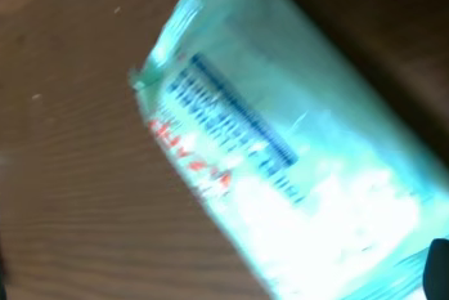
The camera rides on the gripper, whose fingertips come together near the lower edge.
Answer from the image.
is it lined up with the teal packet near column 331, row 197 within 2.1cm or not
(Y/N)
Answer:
N
